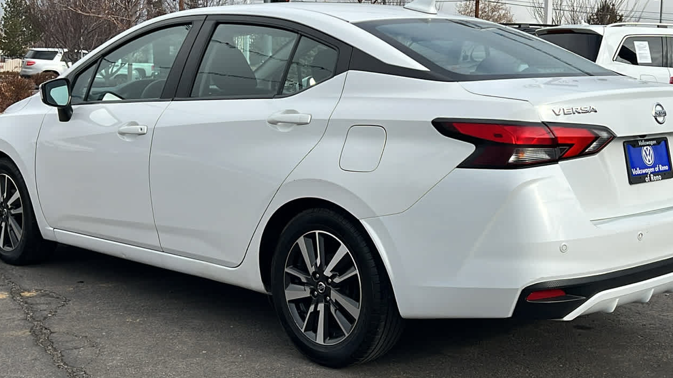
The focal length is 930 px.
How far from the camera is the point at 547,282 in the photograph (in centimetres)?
342

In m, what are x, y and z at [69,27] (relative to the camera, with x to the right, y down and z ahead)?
(-8.93, -5.42, 31.15)

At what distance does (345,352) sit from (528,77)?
4.61 feet

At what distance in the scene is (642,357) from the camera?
14.0 feet

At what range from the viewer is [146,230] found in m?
4.82

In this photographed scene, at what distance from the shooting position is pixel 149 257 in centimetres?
486

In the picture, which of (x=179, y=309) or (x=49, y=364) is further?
(x=179, y=309)

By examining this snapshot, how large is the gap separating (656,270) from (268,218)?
65.3 inches

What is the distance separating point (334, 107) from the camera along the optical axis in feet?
13.0

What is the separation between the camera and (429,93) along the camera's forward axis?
12.2ft

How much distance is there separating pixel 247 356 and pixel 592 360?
1.56m

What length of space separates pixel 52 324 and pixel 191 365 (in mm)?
1015

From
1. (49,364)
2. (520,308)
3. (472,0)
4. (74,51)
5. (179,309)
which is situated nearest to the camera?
(520,308)

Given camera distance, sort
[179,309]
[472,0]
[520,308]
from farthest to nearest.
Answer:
[472,0] > [179,309] > [520,308]

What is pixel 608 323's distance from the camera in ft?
15.7

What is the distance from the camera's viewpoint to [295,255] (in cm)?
411

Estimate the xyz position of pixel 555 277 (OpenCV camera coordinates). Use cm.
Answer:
(81, 33, 343)

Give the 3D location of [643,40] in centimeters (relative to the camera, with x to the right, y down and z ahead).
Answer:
(409, -198, 1233)

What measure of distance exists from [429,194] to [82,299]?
8.26 feet

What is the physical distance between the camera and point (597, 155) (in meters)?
3.56

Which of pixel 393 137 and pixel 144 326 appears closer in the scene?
pixel 393 137

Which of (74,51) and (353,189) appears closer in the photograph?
(353,189)

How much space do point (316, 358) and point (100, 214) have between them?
1.69m
